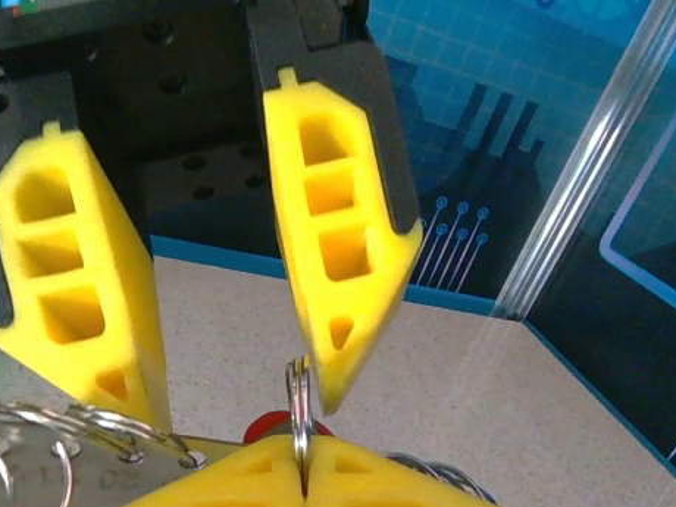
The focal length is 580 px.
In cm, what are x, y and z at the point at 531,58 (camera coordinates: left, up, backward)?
(-25.7, 26.2, -78.5)

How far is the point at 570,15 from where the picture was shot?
773mm

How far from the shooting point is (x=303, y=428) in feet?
0.290

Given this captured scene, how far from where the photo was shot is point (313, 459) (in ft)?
0.266

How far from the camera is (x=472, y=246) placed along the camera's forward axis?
0.904 m

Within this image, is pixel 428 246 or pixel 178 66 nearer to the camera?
pixel 178 66

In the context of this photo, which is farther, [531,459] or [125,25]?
[531,459]

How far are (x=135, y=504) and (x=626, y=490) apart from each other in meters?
0.638

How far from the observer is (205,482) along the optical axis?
7.4 centimetres

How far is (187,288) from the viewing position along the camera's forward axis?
629mm

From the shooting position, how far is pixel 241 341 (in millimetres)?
575

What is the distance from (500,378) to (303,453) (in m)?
0.667

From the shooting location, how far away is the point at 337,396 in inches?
4.37

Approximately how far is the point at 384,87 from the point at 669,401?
73.9 centimetres

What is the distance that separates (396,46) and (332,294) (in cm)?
67.9

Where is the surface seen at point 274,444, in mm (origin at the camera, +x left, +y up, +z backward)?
(10, -29, -87)
